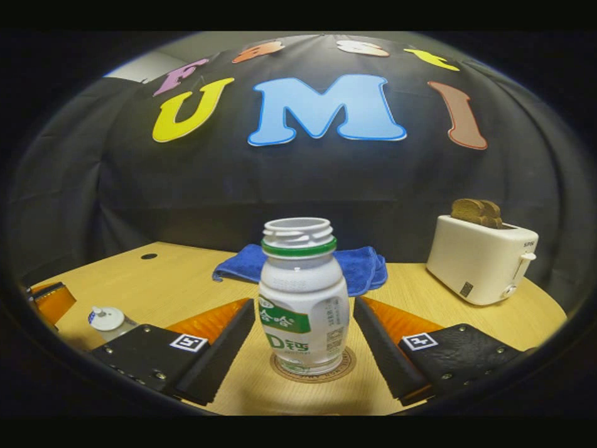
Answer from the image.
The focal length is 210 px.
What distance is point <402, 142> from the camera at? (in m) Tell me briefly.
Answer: Roughly 0.393 meters.
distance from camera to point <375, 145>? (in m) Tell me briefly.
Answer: Roughly 0.409 meters.
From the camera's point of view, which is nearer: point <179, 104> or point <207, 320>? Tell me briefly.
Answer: Point <207, 320> is closer to the camera.
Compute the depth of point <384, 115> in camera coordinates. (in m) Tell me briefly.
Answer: Looks like 0.388 meters.
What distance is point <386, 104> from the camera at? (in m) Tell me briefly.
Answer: Close to 0.381 meters.
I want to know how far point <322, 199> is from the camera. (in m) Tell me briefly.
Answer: About 0.468 meters from the camera.
